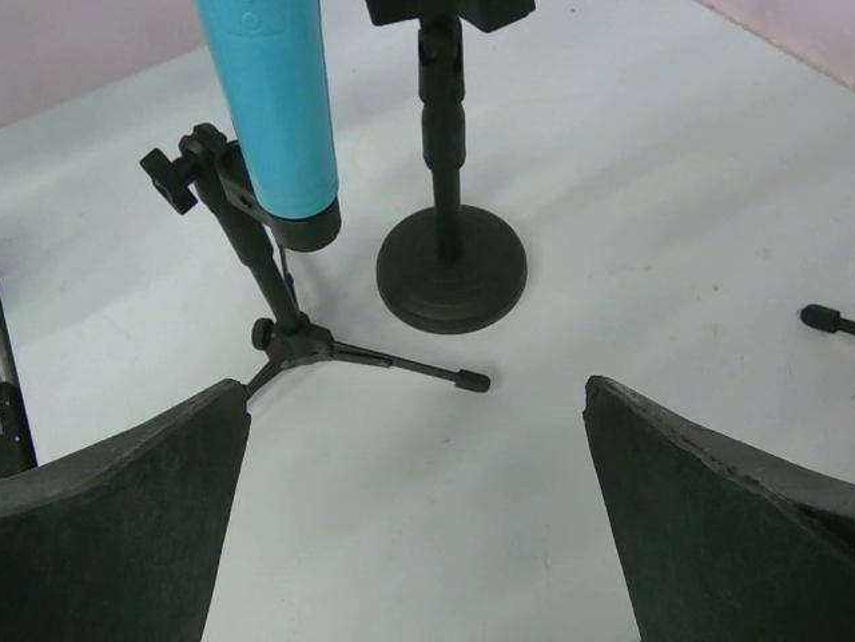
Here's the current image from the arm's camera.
### Which of the black stand clip near (297,344) and the blue microphone near (261,32) is closer to the fingertips of the robot arm?
a. the blue microphone
b. the black stand clip
a.

### How far do the arm's fingertips sit from the tripod leg near (473,381)?
a. 13 centimeters
b. 5 centimeters
c. 22 centimeters
d. 8 centimeters
c.

